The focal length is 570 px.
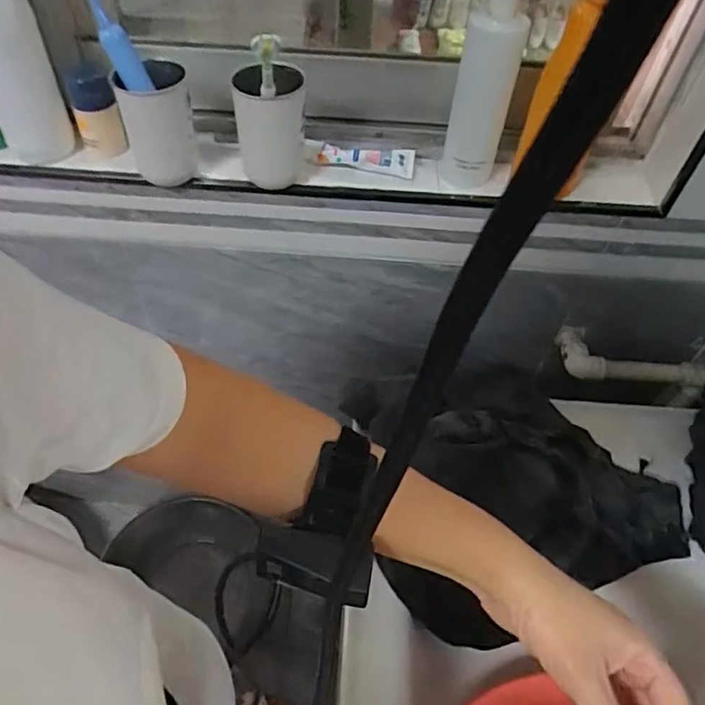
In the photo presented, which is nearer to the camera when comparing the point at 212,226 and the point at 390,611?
the point at 390,611

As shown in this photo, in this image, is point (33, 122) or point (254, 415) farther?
point (33, 122)

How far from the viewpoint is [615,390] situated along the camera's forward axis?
0.831m

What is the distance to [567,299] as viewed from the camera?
33.13 inches

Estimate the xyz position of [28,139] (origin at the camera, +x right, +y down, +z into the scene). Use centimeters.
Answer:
(-38.5, -25.3, 66.0)

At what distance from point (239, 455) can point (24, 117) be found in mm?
539

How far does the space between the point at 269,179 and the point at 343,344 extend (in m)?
0.279

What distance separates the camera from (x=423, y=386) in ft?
0.339

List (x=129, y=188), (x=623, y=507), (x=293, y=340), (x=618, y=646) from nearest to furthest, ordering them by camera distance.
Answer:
(x=618, y=646), (x=623, y=507), (x=129, y=188), (x=293, y=340)

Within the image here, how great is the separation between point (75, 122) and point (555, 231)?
59.8 centimetres

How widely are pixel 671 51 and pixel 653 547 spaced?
1.875 ft

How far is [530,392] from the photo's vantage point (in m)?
0.703

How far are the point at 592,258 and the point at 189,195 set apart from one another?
0.525m

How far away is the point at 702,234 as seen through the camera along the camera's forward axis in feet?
2.331

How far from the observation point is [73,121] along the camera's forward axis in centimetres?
66.4

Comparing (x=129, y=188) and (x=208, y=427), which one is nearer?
(x=208, y=427)

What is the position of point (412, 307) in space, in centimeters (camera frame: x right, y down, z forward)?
(8.6, -6.6, 83.5)

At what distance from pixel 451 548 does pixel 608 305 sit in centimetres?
60.9

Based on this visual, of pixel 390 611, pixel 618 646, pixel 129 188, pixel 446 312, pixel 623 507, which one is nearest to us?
pixel 446 312

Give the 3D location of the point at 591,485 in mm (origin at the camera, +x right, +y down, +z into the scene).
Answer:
(255, 141, 626)

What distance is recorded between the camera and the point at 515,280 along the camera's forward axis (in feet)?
2.660

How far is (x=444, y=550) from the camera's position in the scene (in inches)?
14.05

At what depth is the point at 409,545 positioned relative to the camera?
361 millimetres
